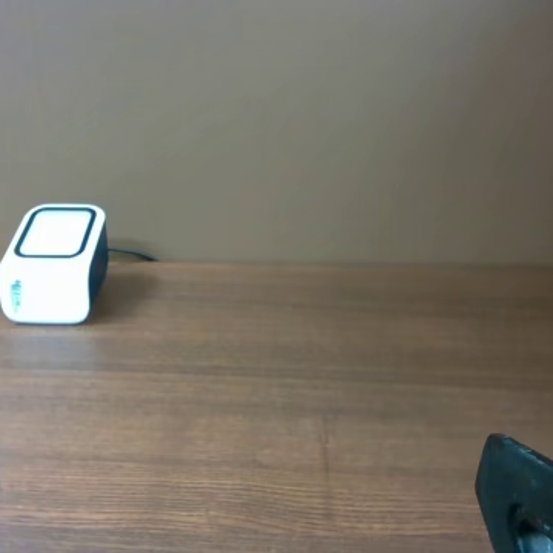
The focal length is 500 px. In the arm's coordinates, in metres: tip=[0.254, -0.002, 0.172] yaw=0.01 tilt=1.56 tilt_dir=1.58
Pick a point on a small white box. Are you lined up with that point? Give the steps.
Small white box: at (56, 258)
Where the gripper would land if lowered vertically: below the image
Gap right in the image ≈ -0.178 m
Gap up in the image ≈ 0.377 m
Image right, in the arm's axes = (cos(yaw), sin(yaw)) = (cos(0.01), sin(0.01)) = (1.000, 0.010)
Image up, in the arm's axes = (-sin(yaw), cos(yaw)) = (-0.010, 1.000)
Move = gap right * image right + gap up * image up = -0.178 * (1.000, 0.010) + 0.377 * (-0.010, 1.000) = (-0.182, 0.375) m
Target = tip + move = (0.254, -0.002) + (-0.182, 0.375) = (0.072, 0.373) m
Length of the move = sqrt((-0.182)^2 + 0.375^2) = 0.417 m
Lined up (within 0.02 m)? 0.417 >= 0.02, so no
